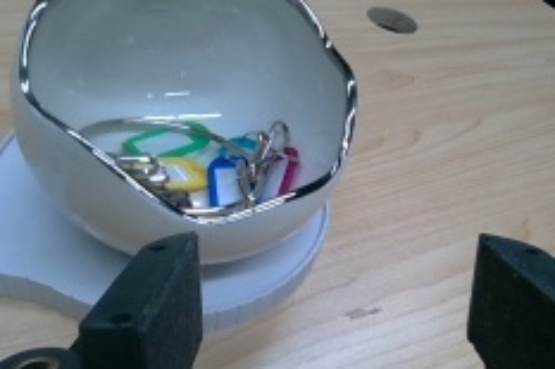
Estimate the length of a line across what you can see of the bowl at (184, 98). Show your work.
Real span: about 12.7 cm
Opposite edges: (12, 106), (352, 115)
Apparent span = sqrt((352 - 12)^2 + (115 - 106)^2) = 340 px
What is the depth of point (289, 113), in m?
0.257
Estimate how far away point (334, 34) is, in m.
0.437
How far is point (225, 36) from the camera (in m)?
0.248
